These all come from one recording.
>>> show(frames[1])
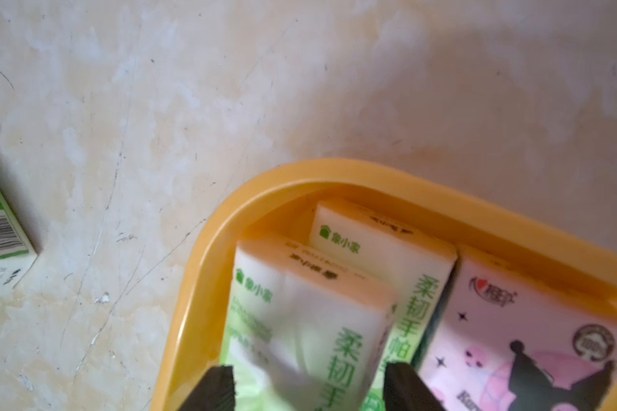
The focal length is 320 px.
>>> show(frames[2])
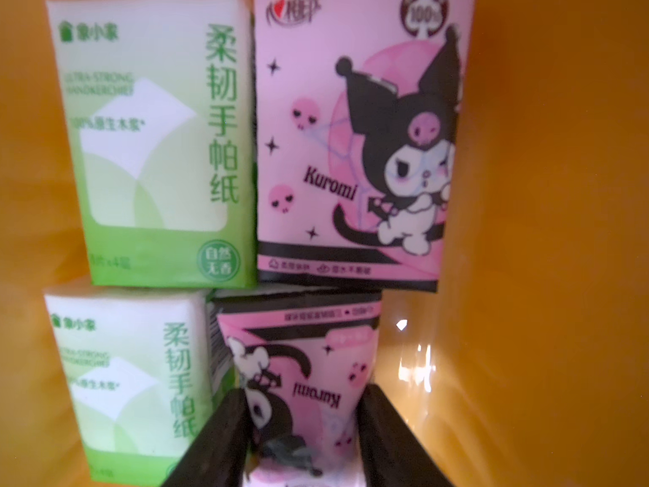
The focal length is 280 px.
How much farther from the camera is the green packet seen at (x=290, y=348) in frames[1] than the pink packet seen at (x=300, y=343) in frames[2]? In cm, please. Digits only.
2.2
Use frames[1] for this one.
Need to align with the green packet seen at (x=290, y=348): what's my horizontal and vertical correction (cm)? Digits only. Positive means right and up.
-0.4, 0.9
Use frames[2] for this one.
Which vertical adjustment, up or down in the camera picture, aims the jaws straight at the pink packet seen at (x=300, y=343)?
up
